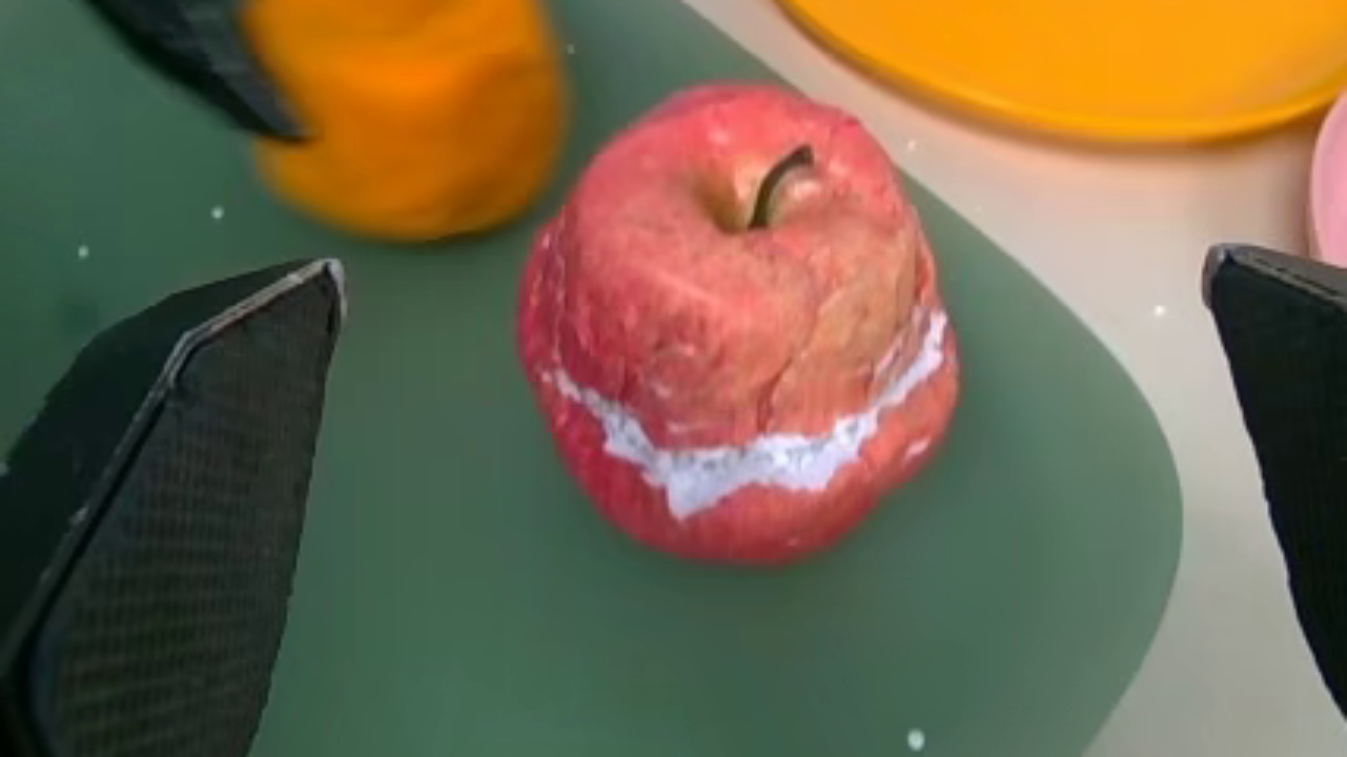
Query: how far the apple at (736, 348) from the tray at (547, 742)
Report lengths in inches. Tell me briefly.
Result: Going straight from the apple at (736, 348) to the tray at (547, 742) covers 3.0 in.
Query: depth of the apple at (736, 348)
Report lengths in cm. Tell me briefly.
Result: Relative to the camera, the apple at (736, 348) sits at a depth of 18.7 cm.
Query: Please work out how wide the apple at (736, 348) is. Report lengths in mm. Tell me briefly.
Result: A gripper closing on the apple at (736, 348) needs an opening of about 69 mm.
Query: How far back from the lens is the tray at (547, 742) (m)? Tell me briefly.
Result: The camera sees the tray at (547, 742) at a depth of 0.206 m.
